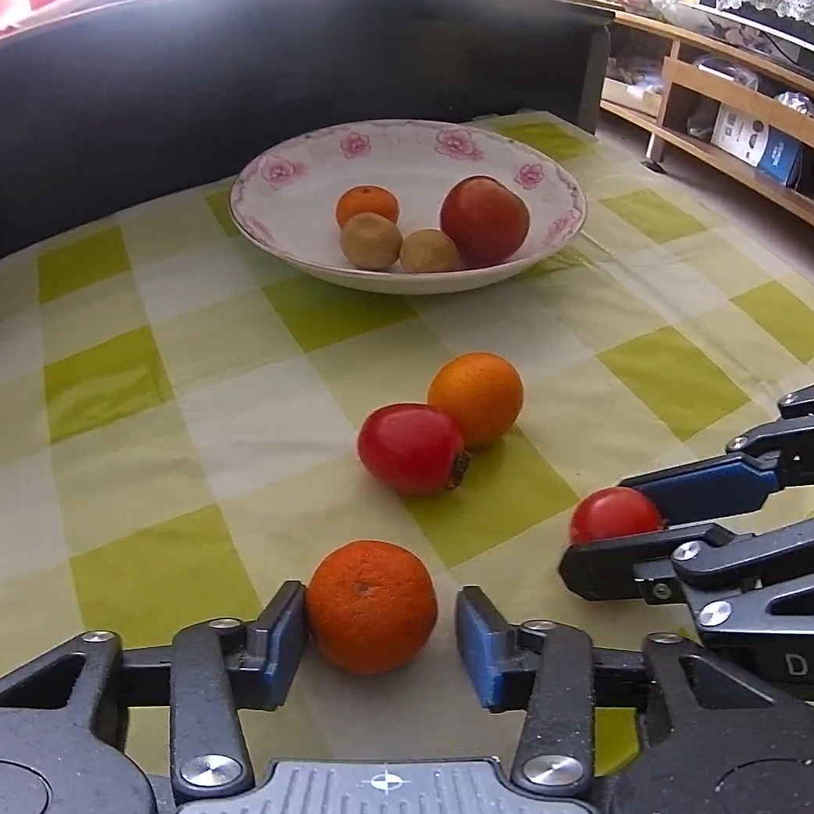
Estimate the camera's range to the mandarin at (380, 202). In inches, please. roughly 10.5 in
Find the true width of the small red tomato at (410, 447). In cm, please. roughly 3.4 cm
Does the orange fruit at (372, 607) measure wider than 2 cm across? yes
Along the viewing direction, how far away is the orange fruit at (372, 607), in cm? roughly 13.4 cm
